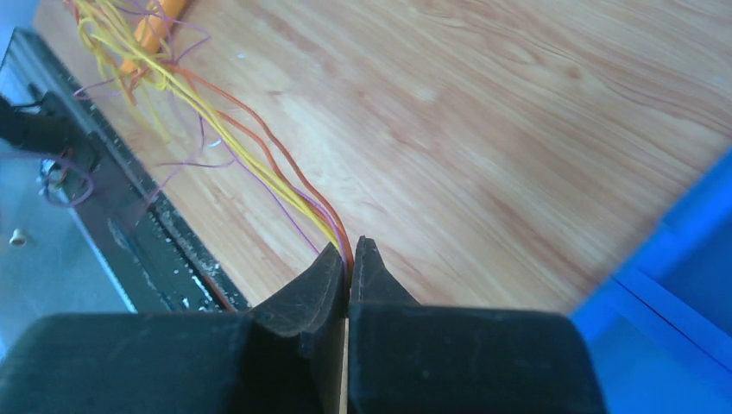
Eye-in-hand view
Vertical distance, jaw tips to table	188 millimetres
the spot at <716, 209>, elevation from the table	55 millimetres
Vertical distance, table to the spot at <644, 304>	76 millimetres
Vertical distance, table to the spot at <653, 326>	87 millimetres
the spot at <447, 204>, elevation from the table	0 millimetres
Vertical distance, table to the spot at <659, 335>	92 millimetres
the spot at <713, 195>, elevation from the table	53 millimetres
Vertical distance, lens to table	319 millimetres
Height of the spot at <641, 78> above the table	0 millimetres
